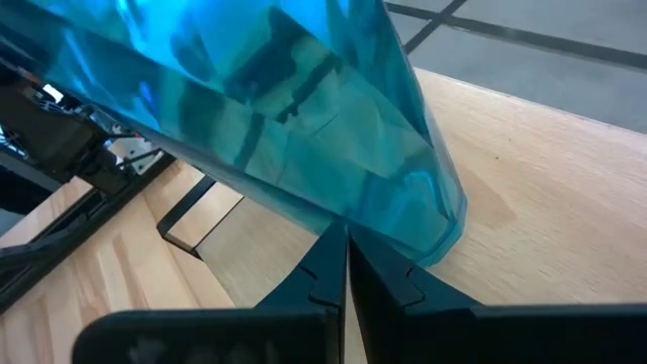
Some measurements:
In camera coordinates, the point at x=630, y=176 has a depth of 147mm.
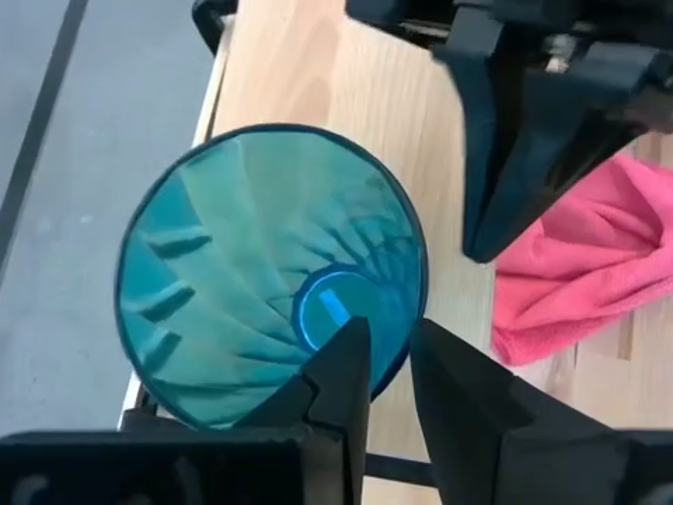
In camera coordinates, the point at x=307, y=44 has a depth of 323mm.
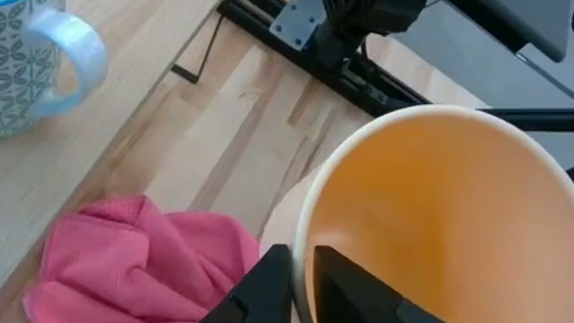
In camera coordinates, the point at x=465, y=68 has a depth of 2250mm.
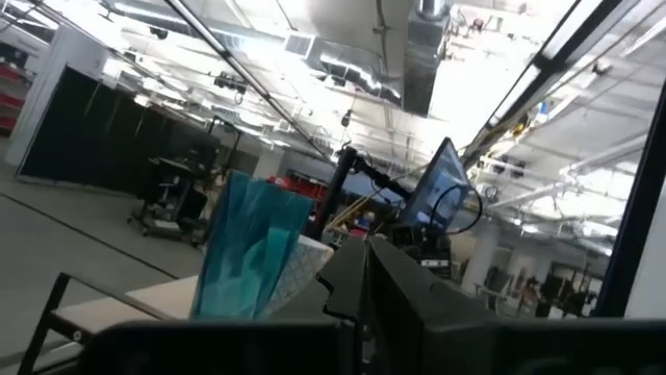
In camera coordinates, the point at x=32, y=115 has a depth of 3932mm.
